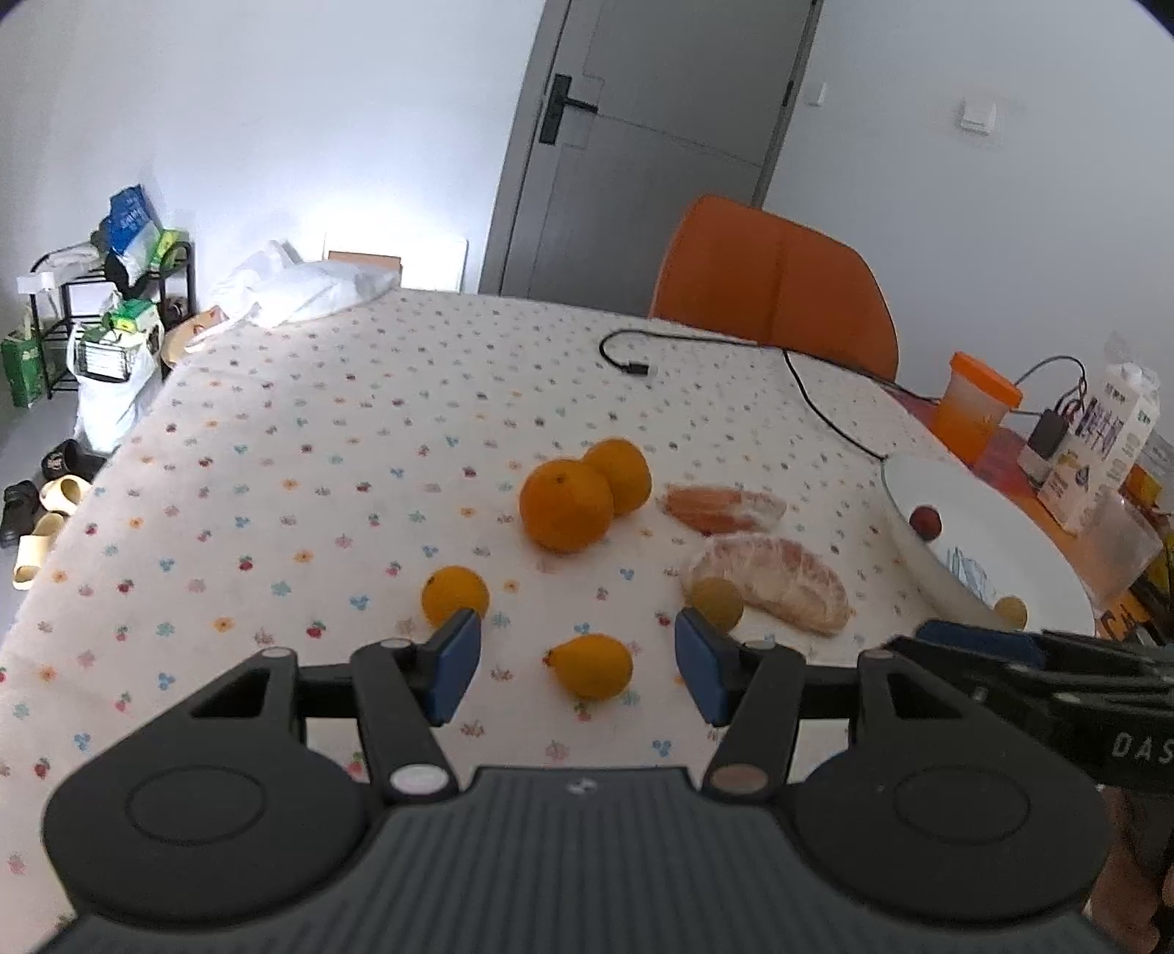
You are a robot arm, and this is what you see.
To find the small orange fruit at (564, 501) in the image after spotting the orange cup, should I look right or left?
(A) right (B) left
B
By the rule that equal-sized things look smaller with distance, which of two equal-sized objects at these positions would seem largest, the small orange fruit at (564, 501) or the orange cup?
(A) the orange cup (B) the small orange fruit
B
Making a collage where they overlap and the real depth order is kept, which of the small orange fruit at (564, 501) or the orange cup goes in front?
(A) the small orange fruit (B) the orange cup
A
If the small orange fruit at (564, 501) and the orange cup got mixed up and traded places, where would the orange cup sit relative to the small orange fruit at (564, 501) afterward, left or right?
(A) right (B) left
B
